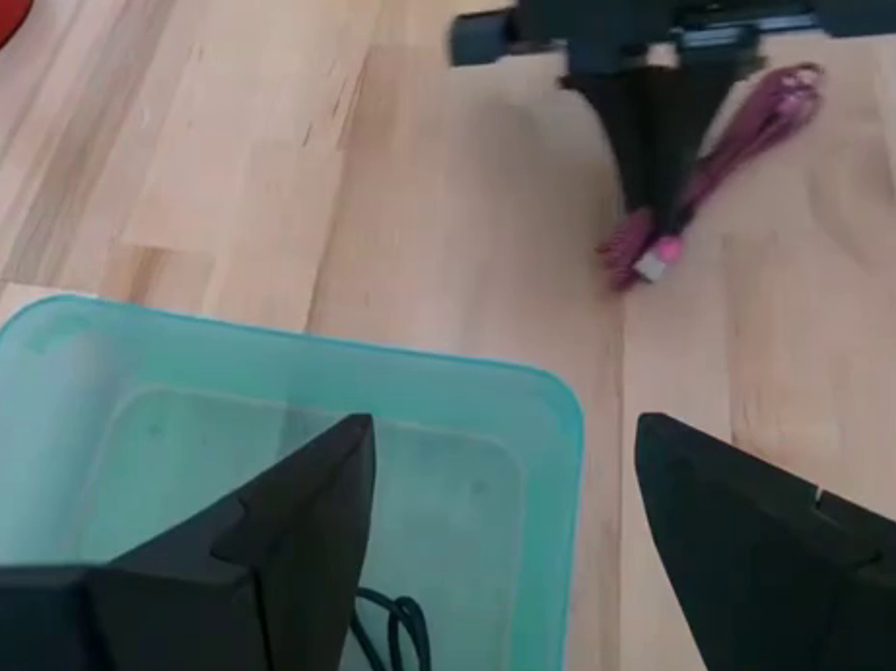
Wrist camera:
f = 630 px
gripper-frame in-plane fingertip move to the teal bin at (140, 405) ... 13.9 cm to the left and 5.8 cm down
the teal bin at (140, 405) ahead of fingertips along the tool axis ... 13.4 cm
